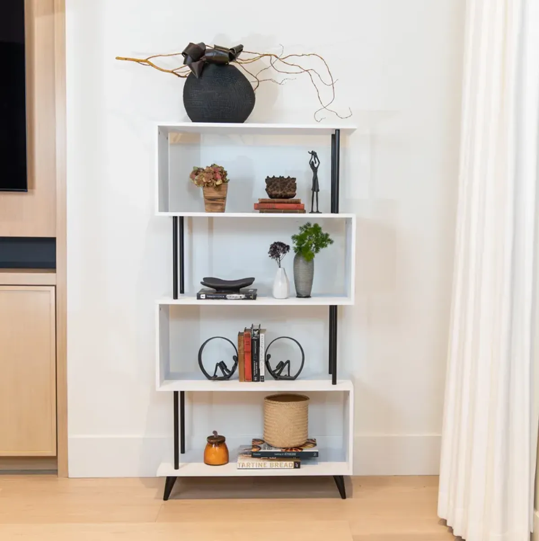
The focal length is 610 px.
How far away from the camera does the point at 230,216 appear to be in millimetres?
2391

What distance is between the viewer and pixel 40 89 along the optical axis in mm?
2529

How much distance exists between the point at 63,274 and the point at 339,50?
147 centimetres

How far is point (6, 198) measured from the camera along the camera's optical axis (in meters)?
2.57

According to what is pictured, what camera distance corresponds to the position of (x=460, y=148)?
2.18 m

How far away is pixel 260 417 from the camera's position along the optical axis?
2615 millimetres

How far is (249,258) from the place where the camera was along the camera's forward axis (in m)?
2.56

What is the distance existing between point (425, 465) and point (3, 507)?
1694 millimetres

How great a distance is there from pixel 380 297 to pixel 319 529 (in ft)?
3.14

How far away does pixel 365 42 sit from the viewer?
2.52m

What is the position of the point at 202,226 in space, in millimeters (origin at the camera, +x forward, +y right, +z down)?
(2551, -279, -183)

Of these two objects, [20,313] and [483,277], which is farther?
[20,313]

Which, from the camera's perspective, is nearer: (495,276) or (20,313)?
(495,276)

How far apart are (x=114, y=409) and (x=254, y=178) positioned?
113 centimetres

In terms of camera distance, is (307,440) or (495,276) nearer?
(495,276)

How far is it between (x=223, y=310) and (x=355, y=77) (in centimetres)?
111

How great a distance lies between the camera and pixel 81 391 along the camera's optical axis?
2.56 m

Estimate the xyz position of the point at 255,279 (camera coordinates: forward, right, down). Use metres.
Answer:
(2.58, -0.06, 0.04)

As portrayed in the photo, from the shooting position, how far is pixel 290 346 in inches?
102

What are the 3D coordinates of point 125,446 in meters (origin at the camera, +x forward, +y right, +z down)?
(2.57, -0.60, 0.74)

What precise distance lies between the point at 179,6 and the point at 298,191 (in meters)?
0.89
